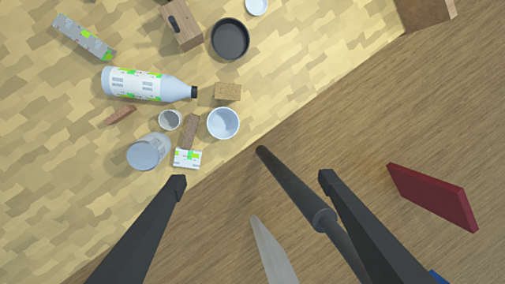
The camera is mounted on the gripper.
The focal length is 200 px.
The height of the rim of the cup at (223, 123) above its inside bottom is 2.1 inches.
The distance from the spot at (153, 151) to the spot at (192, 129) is 4.8 inches.
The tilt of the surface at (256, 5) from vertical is 90 degrees.
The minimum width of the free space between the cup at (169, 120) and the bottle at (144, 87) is 0.7 inches.
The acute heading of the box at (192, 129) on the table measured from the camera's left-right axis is 71 degrees.
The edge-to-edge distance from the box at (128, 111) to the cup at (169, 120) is 2.5 inches.
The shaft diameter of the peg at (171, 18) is 0.4 inches.
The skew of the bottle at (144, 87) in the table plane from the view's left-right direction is 8 degrees.
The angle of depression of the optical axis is 74 degrees.
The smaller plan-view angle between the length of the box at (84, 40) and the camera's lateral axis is 38 degrees.
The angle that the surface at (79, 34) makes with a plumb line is 90 degrees.
